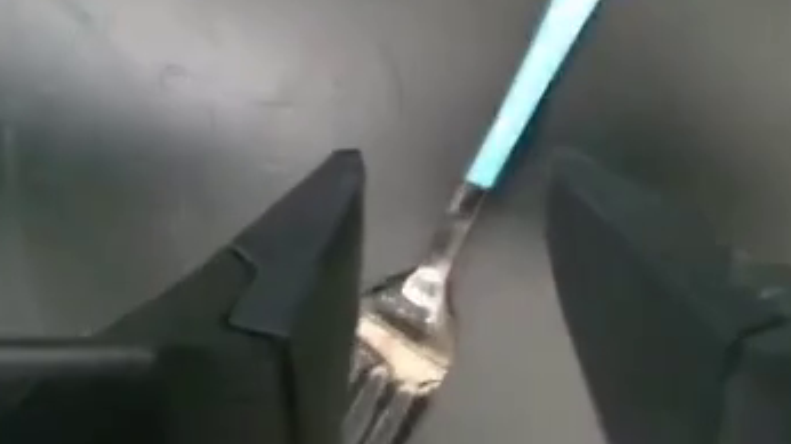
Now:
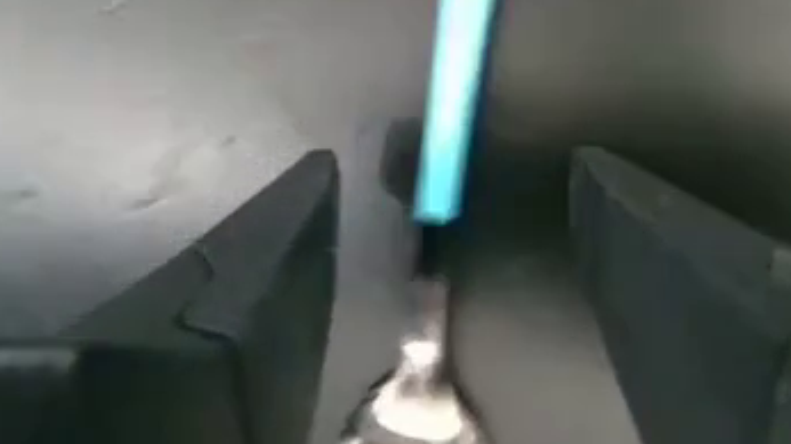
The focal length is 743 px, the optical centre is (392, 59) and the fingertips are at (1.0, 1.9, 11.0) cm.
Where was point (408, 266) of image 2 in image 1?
[444, 208]
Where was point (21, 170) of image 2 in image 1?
[177, 50]
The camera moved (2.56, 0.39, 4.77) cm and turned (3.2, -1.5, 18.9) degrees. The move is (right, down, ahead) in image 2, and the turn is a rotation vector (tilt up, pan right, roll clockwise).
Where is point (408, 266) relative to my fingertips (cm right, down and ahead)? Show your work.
Match in image 1: (444, 208)
Lens distortion: small
Without the rotation = (444, 208) rotated by (-3.2, 1.5, -18.9) degrees = (517, 223)
Disparity in x = 517 - 408 = 109 px
Pixels from centre = 517 - 392 = 125 px
Depth = (focal length * move right - pixels from centre * move ahead) / disparity = (743 * 2.56 - 125 * 4.77) / 109 = (1902.08 - 596.25) / 109 = 1305.83 / 109 = 12.0 cm
Right of the camera = (x - centre x) * depth / focal length = (408 - 392) * 12.0 / 743 = 0.3 cm
Down from the camera = (y - centre y) * depth / focal length = (266 - 59) * 12.0 / 743 = 3.3 cm
From the fingertips = (right, down, depth) - fingertips = (0.3, 3.3, 12.0) - (1.0, 1.9, 11.0) = (-0.7, 1.4, 1.0) cm
Between the fingers? maybe
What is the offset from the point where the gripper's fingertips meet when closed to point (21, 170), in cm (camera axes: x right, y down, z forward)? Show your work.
Match in image 1: (177, 50)
Lens distortion: small
Without the rotation = (177, 50) rotated by (-3.2, 1.5, -18.9) degrees = (212, 157)
Disparity in x = 212 - 21 = 191 px
Pixels from centre = 212 - 392 = -180 px
Depth = (focal length * move right - pixels from centre * move ahead) / disparity = (743 * 2.56 - (-180) * 4.77) / 191 = (1902.08 - (-858.6)) / 191 = 2760.68 / 191 = 14.5 cm
Right of the camera = (x - centre x) * depth / focal length = (21 - 392) * 14.5 / 743 = -7.2 cm
Down from the camera = (y - centre y) * depth / focal length = (170 - 59) * 14.5 / 743 = 2.2 cm
From the fingertips = (right, down, depth) - fingertips = (-7.2, 2.2, 14.5) - (1.0, 1.9, 11.0) = (-8.2, 0.3, 3.5) cm
Between the fingers? no
